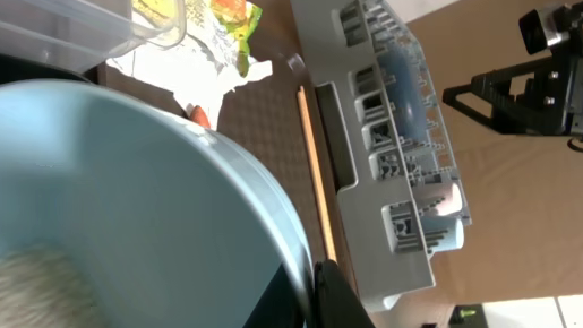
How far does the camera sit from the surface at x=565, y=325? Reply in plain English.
Roughly 274.4 cm from the viewpoint.
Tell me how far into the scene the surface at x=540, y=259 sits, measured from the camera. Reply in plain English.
Roughly 89.9 cm.
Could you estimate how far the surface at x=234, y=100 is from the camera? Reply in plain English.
Roughly 36.1 cm from the viewpoint.
